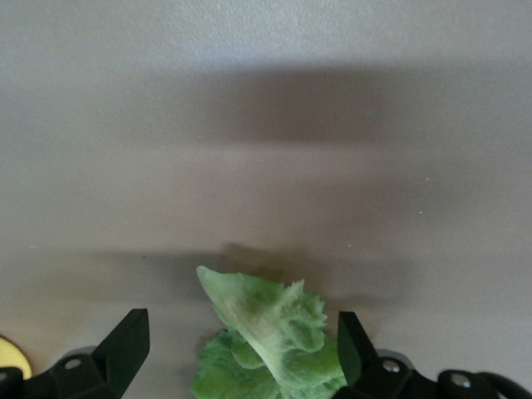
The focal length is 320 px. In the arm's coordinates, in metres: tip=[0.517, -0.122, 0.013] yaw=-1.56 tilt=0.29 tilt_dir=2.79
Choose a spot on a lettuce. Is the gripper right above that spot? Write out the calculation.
Lettuce: at (274, 352)
Where the gripper would land: (246, 318)
Error right in the picture ≈ 0.014 m
Error up in the picture ≈ -0.020 m
Picture right, in the arm's axes = (cos(yaw), sin(yaw)) = (cos(-1.56), sin(-1.56)) = (0.011, -1.000)
Picture up, in the arm's axes = (-sin(yaw), cos(yaw)) = (1.000, 0.011)
Move = error right * picture right + error up * picture up = 0.014 * (0.011, -1.000) + (-0.020) * (1.000, 0.011) = (-0.020, -0.014) m
Target = tip + move = (0.517, -0.122) + (-0.020, -0.014) = (0.497, -0.136) m
Length of the move = sqrt((-0.020)^2 + (-0.014)^2) = 0.024 m
Lined up (within 0.02 m)? 0.024 >= 0.02, so no
